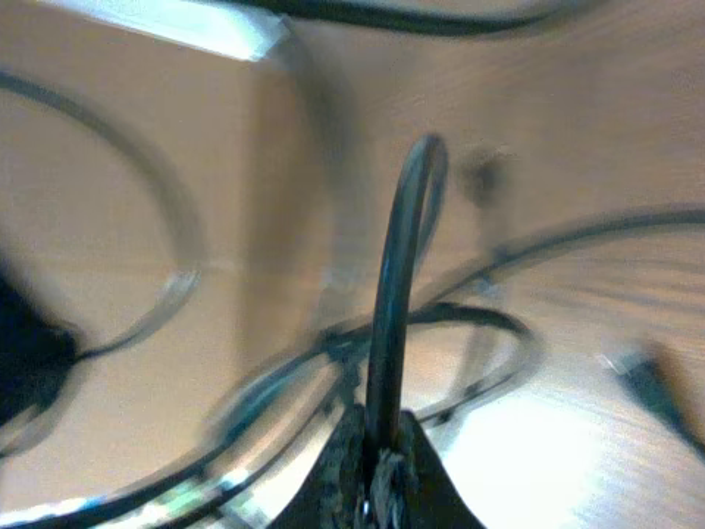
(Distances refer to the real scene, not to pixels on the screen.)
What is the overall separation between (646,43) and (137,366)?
901 mm

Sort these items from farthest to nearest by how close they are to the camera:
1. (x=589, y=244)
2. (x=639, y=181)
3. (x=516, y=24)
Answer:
(x=516, y=24) → (x=589, y=244) → (x=639, y=181)

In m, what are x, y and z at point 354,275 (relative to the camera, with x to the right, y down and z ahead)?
(0.004, 0.013, 0.556)

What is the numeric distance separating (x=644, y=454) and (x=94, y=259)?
87.6cm

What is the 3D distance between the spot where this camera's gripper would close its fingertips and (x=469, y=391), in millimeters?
308

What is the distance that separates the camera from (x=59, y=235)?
844mm

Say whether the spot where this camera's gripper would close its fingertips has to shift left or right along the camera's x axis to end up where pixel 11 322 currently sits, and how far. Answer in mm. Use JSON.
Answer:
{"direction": "left", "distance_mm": 114}

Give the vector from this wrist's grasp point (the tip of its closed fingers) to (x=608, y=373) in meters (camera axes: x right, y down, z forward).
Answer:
(0.149, 0.032, 0.183)

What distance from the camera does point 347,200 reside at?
23.02 inches

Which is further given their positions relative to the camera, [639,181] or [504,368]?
[504,368]

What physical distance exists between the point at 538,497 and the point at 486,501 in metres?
0.052

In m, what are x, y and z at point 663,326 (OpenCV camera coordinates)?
(0.172, 0.035, 0.251)

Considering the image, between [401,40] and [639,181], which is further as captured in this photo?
[401,40]

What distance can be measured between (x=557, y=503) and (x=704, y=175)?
22.1 cm

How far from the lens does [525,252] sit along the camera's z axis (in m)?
0.339

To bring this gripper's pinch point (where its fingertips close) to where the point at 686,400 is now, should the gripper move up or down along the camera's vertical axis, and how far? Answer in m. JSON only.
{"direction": "down", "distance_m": 0.038}

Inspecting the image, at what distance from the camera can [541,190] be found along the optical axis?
0.329 metres

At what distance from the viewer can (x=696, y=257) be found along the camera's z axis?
0.780 ft

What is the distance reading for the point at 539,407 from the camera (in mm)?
321

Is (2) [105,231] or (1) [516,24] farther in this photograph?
(2) [105,231]

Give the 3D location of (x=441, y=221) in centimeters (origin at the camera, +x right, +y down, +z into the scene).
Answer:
(8.1, -3.9, 42.5)

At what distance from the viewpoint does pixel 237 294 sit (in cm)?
97.1

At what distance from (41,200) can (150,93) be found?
0.265 meters

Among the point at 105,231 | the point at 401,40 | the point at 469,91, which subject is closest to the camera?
the point at 469,91

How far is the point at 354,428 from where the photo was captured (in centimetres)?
8.2

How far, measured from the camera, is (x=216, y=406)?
956 millimetres

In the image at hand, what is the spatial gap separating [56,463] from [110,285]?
31.1 cm
